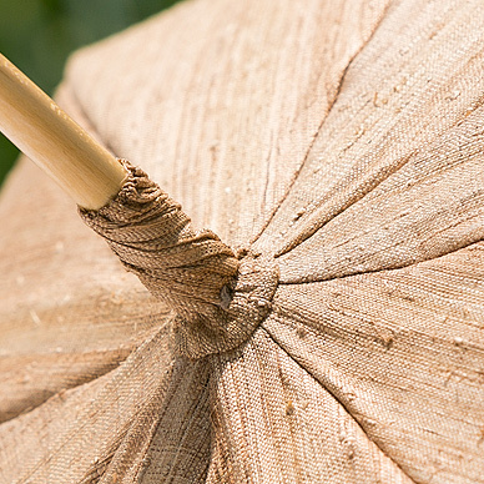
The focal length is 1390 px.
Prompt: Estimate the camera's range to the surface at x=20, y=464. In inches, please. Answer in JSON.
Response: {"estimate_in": 16.2}

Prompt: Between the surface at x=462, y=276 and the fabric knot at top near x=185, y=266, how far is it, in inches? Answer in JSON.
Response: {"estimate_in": 2.8}

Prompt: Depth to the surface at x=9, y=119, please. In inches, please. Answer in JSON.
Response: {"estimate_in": 13.3}

